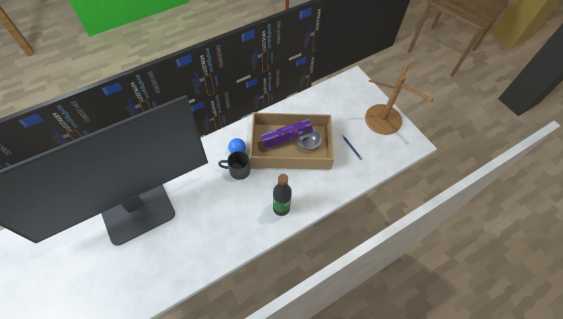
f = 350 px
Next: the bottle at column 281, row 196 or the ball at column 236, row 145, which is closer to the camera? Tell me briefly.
Going with the bottle.

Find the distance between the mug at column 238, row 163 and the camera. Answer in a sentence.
It's 1.32 m away.

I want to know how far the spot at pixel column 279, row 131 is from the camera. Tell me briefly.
Estimated at 1.32 m.

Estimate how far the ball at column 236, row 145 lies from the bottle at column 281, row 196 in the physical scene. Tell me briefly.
Around 0.30 m, point to point.

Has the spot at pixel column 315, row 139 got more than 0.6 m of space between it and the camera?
yes

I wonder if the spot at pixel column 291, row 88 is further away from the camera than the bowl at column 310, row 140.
yes

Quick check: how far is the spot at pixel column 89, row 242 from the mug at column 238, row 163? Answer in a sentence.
It comes to 0.56 m.

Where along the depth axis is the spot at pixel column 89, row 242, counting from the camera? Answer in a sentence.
The camera is 1.16 m from the spot at pixel column 89, row 242.

